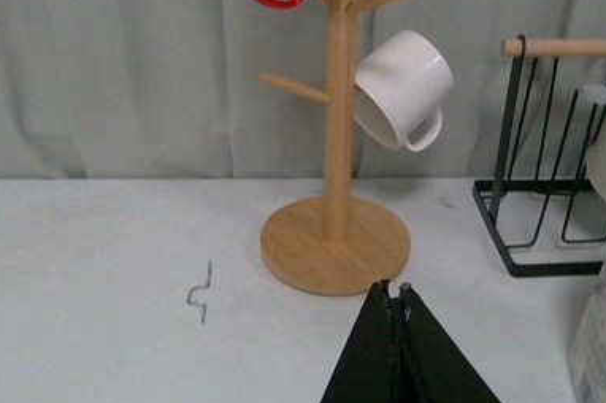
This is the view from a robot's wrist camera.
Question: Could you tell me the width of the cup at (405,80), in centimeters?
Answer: 8.4 centimeters

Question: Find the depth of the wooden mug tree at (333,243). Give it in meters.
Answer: 0.527 meters

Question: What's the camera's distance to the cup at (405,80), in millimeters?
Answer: 473 millimeters

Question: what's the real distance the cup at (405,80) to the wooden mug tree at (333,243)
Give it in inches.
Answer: 5.9 inches

